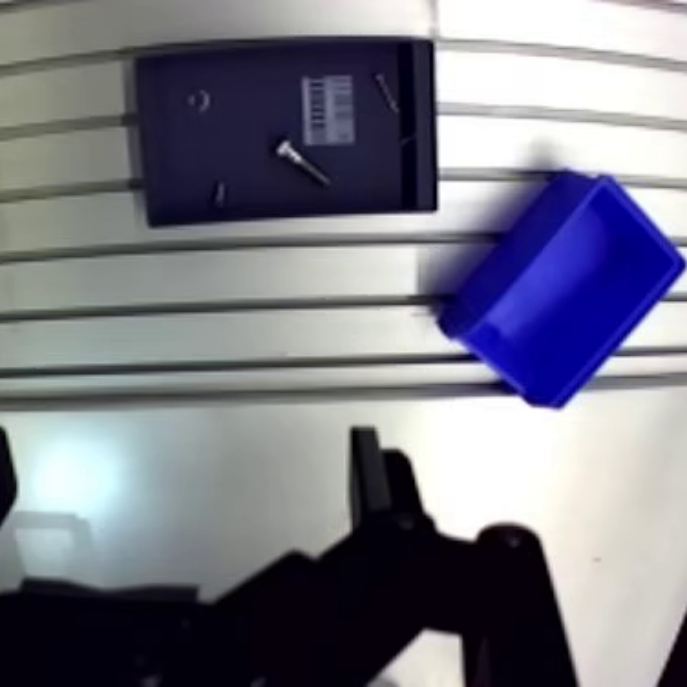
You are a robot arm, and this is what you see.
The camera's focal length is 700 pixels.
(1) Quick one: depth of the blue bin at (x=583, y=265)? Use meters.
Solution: 0.535
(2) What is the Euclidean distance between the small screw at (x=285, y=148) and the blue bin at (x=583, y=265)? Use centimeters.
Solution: 25.8
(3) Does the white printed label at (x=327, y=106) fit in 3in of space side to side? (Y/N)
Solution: Y
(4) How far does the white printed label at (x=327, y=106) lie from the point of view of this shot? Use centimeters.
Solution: 48.2
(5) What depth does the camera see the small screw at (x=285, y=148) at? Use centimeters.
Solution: 47.8
